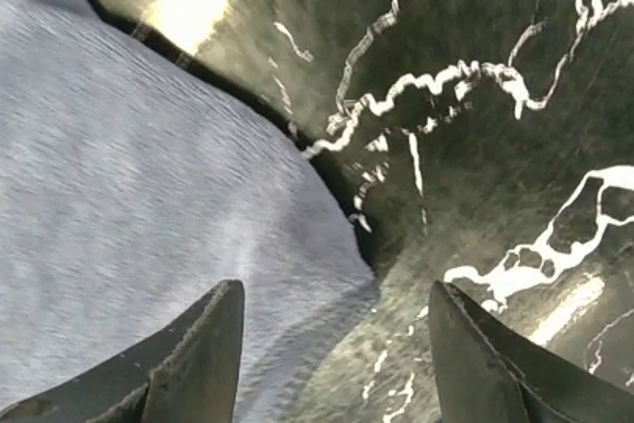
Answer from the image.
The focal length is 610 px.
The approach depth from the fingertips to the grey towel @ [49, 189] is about 63 millimetres.
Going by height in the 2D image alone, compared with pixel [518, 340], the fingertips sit higher.
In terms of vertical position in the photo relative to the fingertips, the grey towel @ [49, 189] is further up.
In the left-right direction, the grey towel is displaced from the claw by 100 millimetres to the left.
